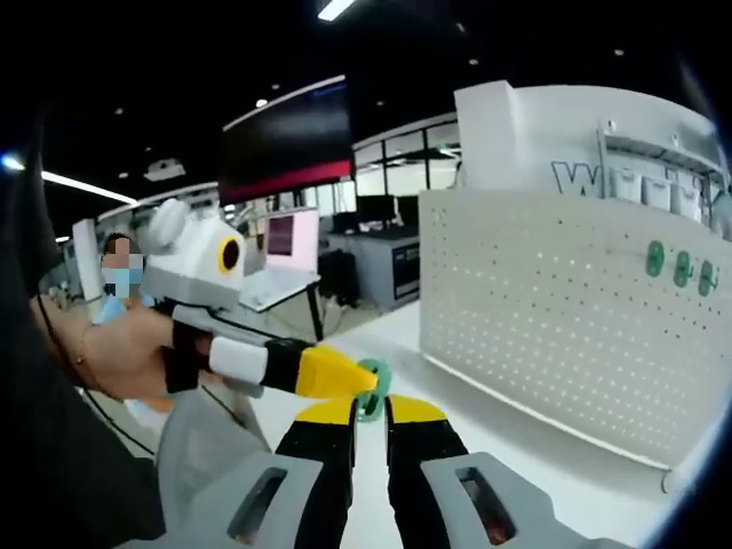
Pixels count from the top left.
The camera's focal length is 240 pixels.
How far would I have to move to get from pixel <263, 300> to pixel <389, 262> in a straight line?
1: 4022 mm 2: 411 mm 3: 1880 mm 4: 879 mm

3

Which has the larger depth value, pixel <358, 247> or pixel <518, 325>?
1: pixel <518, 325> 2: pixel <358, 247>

2

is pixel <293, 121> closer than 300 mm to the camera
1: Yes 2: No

2

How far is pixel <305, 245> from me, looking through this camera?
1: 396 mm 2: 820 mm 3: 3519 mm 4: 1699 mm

2

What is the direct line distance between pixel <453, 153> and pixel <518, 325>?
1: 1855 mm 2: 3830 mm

2

